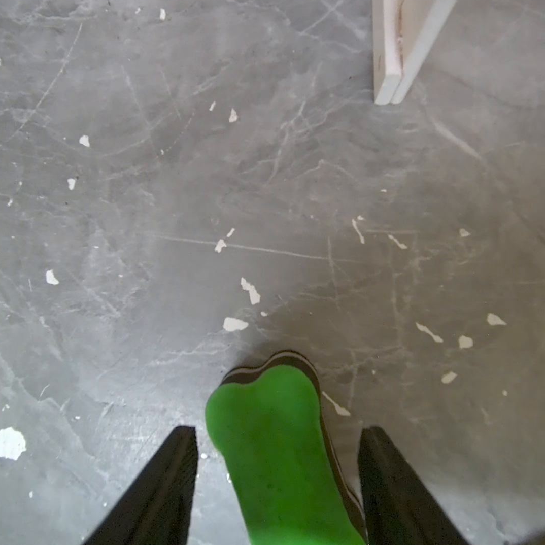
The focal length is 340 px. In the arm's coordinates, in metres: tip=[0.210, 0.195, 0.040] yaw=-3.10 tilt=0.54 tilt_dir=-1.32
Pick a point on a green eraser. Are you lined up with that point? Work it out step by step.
Green eraser: pixel (280, 470)
Spot straight below the gripper: (279, 420)
Offset right in the image ≈ 0.000 m
Offset up in the image ≈ -0.014 m
Image right, in the arm's axes = (cos(yaw), sin(yaw)) = (cos(-3.10), sin(-3.10)) = (-0.999, -0.042)
Image up, in the arm's axes = (-sin(yaw), cos(yaw)) = (0.042, -0.999)
Move = offset right × image right + offset up × image up = 0.000 × (-0.999, -0.042) + (-0.014) × (0.042, -0.999) = (-0.001, 0.014) m
Goal = tip + move = (0.210, 0.195) + (-0.001, 0.014) = (0.209, 0.209) m
Distance to move = √((-0.001)² + 0.014²) = 0.014 m
Lined up (within 0.02 m)? 0.014 < 0.02, so yes
